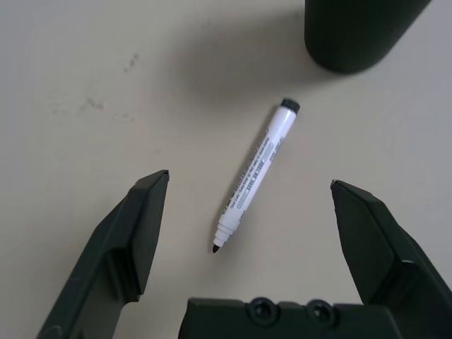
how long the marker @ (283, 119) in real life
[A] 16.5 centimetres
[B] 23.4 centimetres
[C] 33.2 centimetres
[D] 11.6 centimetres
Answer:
D
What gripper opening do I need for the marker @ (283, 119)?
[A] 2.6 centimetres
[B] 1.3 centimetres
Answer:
B
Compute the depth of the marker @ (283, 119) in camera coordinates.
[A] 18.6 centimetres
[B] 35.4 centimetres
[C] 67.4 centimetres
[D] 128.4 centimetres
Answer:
A
